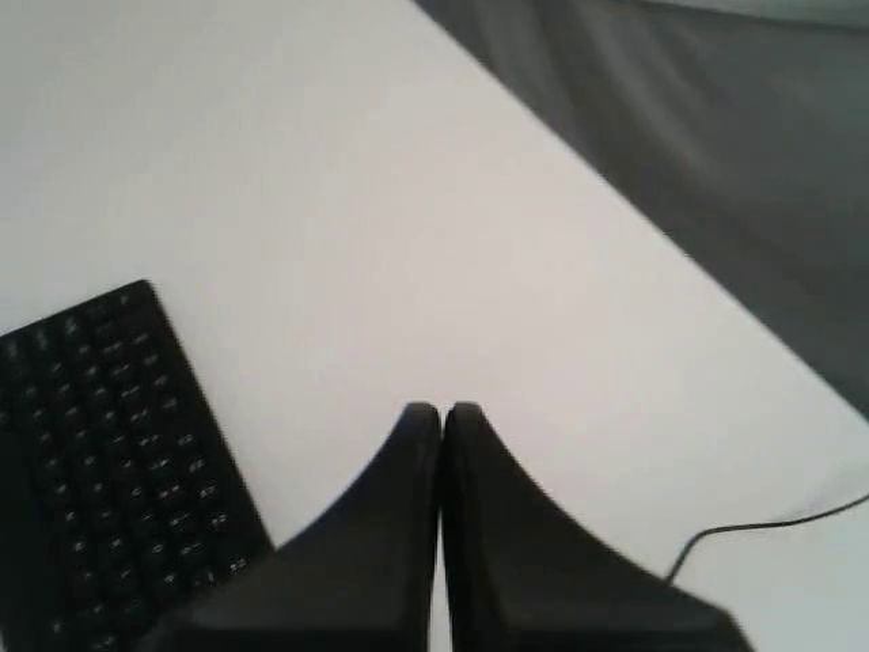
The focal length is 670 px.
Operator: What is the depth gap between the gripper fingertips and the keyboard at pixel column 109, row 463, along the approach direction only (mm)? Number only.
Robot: 252
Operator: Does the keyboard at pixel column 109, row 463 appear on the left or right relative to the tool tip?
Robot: left
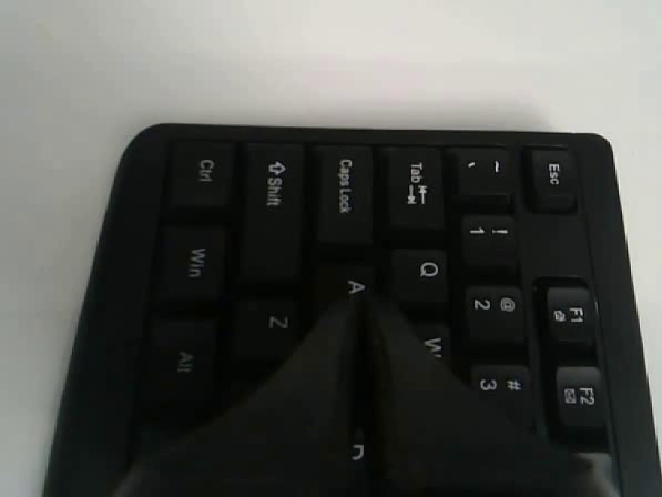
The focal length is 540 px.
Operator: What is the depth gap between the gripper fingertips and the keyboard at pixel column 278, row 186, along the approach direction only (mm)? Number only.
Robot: 37
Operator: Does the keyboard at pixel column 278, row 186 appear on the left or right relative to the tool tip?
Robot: left
